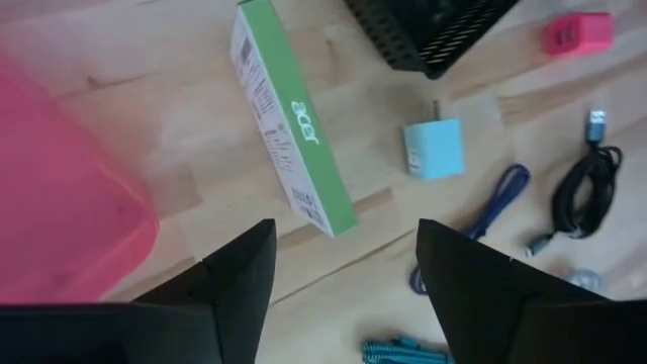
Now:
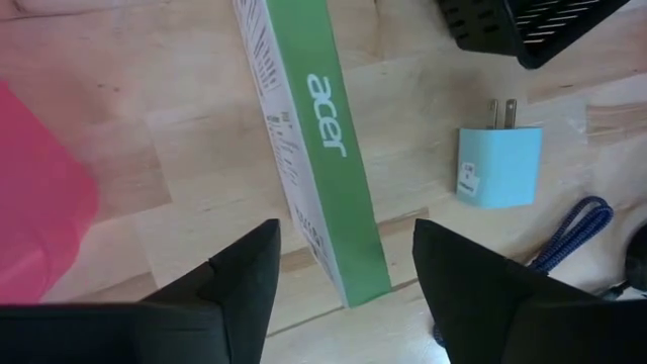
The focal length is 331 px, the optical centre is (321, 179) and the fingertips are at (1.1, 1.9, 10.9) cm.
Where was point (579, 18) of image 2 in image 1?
[463, 43]
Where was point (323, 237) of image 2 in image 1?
[317, 207]
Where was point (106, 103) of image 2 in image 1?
[154, 137]
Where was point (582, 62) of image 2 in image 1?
[488, 67]
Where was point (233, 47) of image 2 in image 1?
[235, 90]
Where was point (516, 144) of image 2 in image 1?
[442, 131]
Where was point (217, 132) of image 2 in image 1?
[231, 149]
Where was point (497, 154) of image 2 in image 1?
[430, 140]
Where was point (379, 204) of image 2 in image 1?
[354, 188]
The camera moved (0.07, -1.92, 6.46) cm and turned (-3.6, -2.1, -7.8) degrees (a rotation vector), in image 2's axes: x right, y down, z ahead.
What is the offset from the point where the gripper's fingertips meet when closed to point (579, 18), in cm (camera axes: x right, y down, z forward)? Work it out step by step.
Same point in image 1: (463, 43)
Lens distortion: small
Corrected for the turn = (463, 43) rotated by (3.6, 2.1, 7.8) degrees = (501, 38)
Parallax in x = 501 - 579 = -78 px
Pixels from centre = 501 - 321 = 180 px
Depth = (focal length * move right - pixels from centre * move ahead) / parallax = (331 * 0.07 - 180 * 6.46) / (-78) = (23.17 - 1162.8) / (-78) = -1139.63 / (-78) = 14.6 cm
Right of the camera: about 11.6 cm
Down from the camera: about -7.2 cm
From the fingertips = (right, down, depth) - fingertips = (11.6, -7.2, 14.6) - (1.1, 1.9, 10.9) = (10.5, -9.1, 3.7) cm
Between the fingers? no
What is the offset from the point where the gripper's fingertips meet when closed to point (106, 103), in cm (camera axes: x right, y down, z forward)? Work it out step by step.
Same point in image 1: (154, 137)
Lens distortion: small
Corrected for the turn = (154, 137) rotated by (3.6, 2.1, 7.8) degrees = (176, 95)
Parallax in x = 176 - 106 = 70 px
Pixels from centre = 176 - 321 = -145 px
Depth = (focal length * move right - pixels from centre * move ahead) / parallax = (331 * 0.07 - (-145) * 6.46) / 70 = (23.17 - (-936.7)) / 70 = 959.87 / 70 = 13.7 cm
Right of the camera = (x - centre x) * depth / focal length = (106 - 321) * 13.7 / 331 = -8.9 cm
Down from the camera = (y - centre y) * depth / focal length = (103 - 179) * 13.7 / 331 = -3.1 cm
From the fingertips = (right, down, depth) - fingertips = (-8.9, -3.1, 13.7) - (1.1, 1.9, 10.9) = (-10.0, -5.0, 2.8) cm
Between the fingers? no
